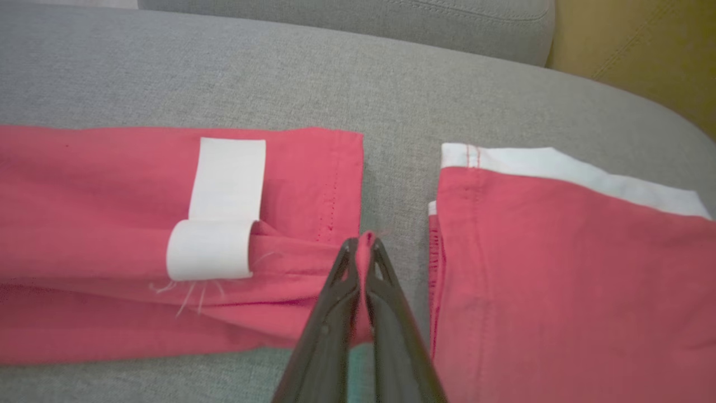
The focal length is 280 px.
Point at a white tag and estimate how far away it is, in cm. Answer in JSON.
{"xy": [207, 249], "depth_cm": 9.7}
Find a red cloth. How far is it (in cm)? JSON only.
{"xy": [98, 182], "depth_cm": 11.8}
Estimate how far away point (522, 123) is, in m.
0.192
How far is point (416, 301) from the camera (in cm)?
13.3
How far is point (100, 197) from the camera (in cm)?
11.9
